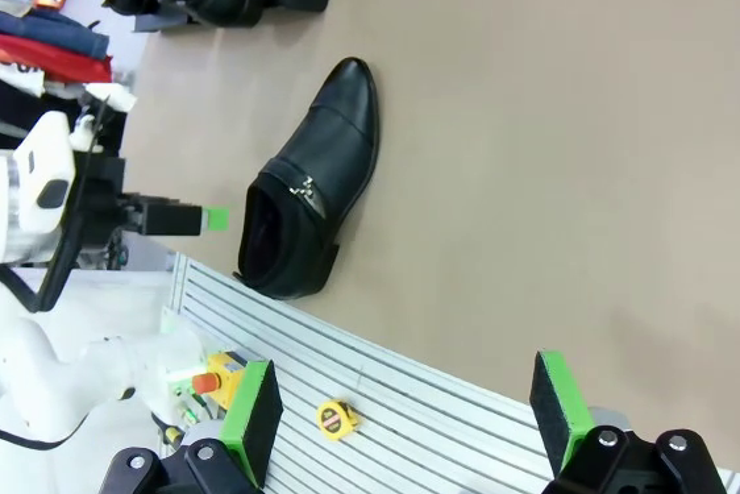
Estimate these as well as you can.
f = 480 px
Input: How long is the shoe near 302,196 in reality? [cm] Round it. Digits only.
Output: 27
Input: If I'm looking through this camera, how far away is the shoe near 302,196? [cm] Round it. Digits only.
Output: 46
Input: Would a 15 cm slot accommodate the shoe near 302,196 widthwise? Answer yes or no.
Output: yes
